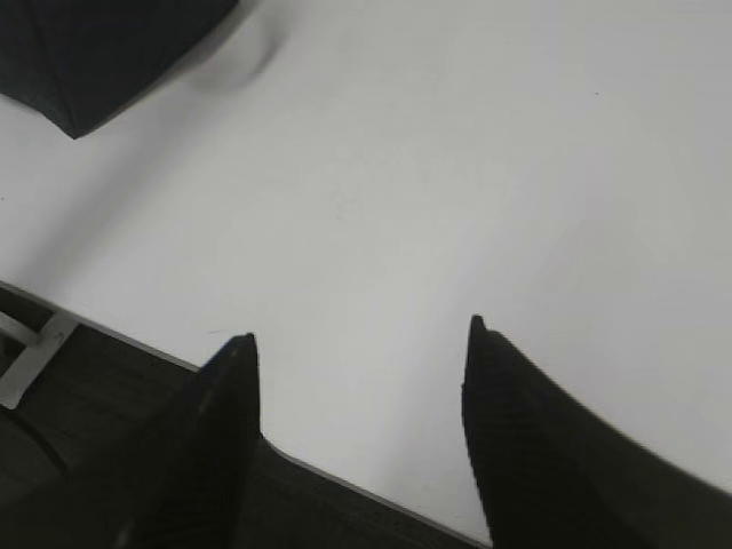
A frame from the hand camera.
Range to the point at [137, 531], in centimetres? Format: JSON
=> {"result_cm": 5.9}
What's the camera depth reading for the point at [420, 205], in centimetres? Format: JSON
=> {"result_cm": 43.9}
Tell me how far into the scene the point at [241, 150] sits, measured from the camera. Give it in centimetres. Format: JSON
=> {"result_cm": 47.1}
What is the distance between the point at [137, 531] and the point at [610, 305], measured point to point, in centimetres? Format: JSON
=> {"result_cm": 38.0}
